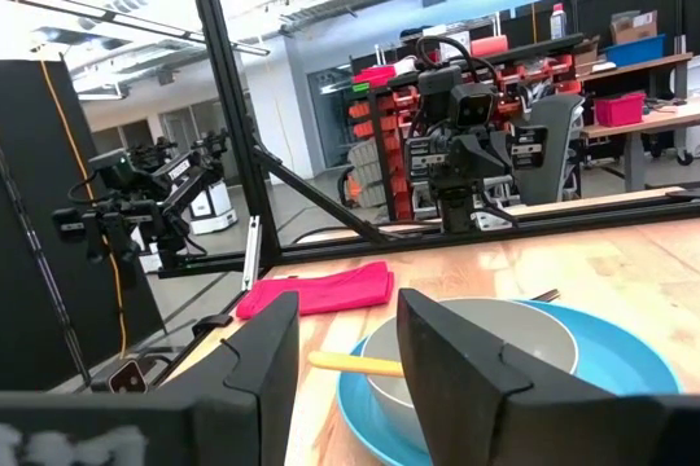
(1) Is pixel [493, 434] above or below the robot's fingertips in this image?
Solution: Pixel [493, 434] appears below the robot's fingertips in the image.
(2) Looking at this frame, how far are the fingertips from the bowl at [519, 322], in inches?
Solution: Approximately 12.7 inches.
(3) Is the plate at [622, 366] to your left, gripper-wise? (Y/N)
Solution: N
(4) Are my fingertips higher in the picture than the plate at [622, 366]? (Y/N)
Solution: Y.
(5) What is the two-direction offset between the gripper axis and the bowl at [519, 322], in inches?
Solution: It's 7.0 inches to the right and 5.8 inches down.
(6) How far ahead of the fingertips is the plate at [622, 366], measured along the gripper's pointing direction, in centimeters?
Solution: Looks like 17.6 centimeters.
